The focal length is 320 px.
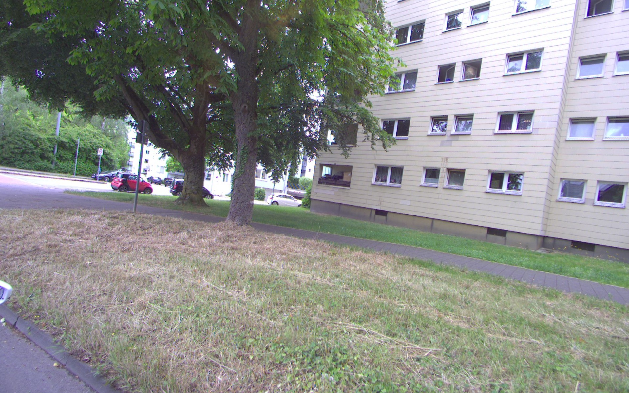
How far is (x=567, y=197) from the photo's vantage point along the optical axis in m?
14.4

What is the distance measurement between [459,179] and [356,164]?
628 centimetres

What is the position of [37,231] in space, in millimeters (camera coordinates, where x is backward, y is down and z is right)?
(-5790, 448, -4984)

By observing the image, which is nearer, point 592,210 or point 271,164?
point 592,210

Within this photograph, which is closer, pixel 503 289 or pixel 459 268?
pixel 503 289

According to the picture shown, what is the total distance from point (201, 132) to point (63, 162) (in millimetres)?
31838

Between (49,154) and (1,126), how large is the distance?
14.6 feet

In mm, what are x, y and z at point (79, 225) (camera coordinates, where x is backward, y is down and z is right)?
(-6513, 392, -4761)

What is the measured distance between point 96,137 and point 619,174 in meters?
49.3

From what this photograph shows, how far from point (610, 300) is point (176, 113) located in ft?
52.6

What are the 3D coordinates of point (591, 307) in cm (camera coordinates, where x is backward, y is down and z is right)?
(-520, 158, 443)

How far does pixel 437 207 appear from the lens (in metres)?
16.6

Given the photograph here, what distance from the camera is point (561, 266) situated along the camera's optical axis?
31.1ft

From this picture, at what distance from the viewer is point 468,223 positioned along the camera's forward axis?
15.6 metres

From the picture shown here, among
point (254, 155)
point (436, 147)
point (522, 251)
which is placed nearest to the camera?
point (254, 155)

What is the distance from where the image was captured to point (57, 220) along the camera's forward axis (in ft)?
22.6

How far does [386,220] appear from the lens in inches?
734

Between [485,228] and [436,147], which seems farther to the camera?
[436,147]

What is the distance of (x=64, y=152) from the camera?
37075 millimetres

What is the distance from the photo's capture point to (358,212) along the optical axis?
65.5 ft

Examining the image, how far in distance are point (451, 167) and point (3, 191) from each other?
809 inches

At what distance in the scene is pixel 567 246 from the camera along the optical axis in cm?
1422

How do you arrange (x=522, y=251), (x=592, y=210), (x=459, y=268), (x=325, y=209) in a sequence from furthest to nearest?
(x=325, y=209) → (x=592, y=210) → (x=522, y=251) → (x=459, y=268)
